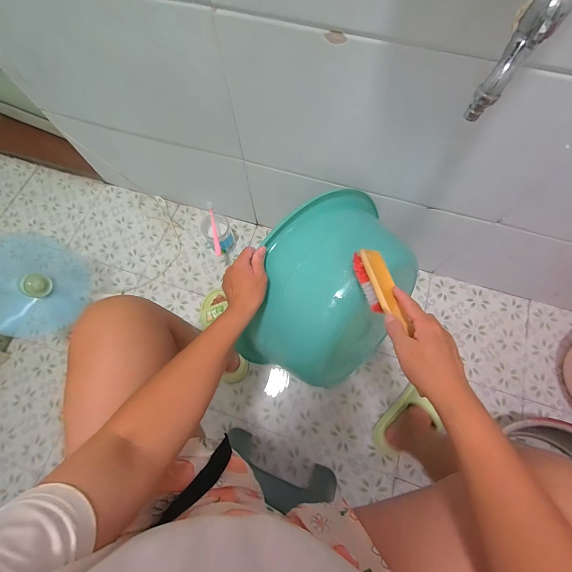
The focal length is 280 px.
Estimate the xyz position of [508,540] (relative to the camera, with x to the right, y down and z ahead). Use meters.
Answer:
(0.177, 0.202, 0.219)

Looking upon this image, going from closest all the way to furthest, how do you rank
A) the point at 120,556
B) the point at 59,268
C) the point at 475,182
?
the point at 120,556 → the point at 475,182 → the point at 59,268

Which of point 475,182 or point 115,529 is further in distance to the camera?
point 475,182

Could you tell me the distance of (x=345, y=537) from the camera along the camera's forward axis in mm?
374

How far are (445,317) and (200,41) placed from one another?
3.733 ft

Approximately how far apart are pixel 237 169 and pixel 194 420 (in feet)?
3.472

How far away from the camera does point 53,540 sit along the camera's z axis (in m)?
0.182

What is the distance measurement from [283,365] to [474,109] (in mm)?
474

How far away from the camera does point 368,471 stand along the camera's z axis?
2.404ft

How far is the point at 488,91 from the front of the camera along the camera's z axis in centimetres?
26.4

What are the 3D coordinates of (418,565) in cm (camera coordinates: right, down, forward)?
(14.9, 31.4, 31.0)

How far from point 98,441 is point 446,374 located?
0.353 metres

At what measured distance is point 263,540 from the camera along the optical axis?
0.252m

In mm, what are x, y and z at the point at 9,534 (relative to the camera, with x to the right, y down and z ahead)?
(-174, 156, 173)

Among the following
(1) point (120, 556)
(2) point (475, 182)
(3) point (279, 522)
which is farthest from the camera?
(2) point (475, 182)

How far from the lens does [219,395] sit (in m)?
0.806

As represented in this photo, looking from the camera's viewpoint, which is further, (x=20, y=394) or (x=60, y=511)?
(x=20, y=394)

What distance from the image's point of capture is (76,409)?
344 mm

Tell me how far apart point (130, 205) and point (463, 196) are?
1020mm

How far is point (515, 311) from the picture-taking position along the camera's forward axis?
0.869 metres

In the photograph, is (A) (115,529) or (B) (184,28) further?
(B) (184,28)

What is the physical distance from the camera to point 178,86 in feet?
2.980

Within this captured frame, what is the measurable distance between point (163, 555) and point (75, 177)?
123.2 centimetres
